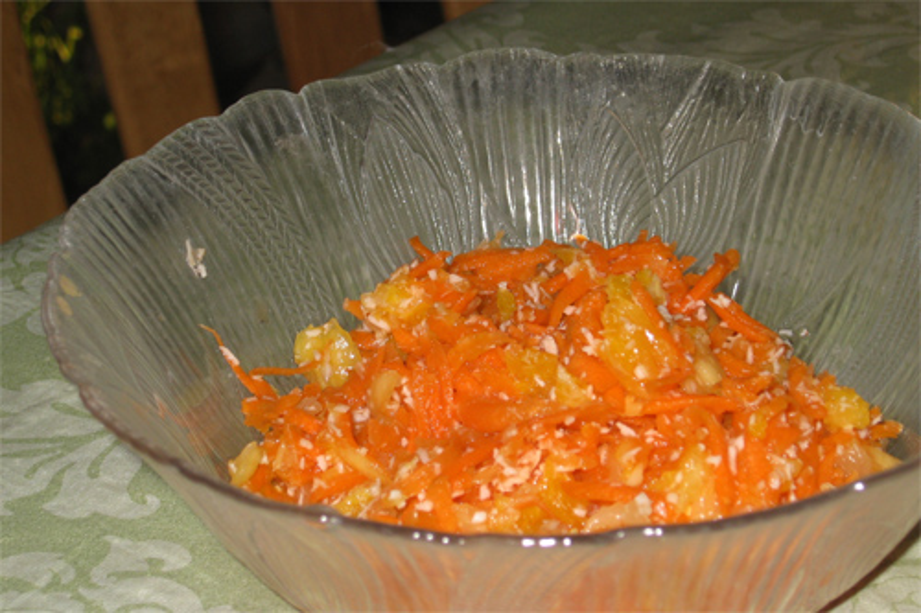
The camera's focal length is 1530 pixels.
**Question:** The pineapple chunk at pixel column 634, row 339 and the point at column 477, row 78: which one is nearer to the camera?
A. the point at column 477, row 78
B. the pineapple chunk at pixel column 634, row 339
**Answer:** B. the pineapple chunk at pixel column 634, row 339

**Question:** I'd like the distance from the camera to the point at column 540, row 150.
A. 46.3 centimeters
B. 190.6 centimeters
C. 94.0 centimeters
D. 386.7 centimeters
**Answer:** A. 46.3 centimeters

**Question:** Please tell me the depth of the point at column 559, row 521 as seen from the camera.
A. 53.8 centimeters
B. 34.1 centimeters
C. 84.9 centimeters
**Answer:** B. 34.1 centimeters

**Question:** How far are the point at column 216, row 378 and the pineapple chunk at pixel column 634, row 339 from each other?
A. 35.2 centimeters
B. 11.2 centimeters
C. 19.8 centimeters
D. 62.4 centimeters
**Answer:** B. 11.2 centimeters

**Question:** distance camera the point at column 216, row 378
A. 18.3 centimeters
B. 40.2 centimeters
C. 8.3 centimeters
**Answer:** B. 40.2 centimeters

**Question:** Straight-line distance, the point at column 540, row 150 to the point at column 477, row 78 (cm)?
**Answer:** 2.9 centimeters

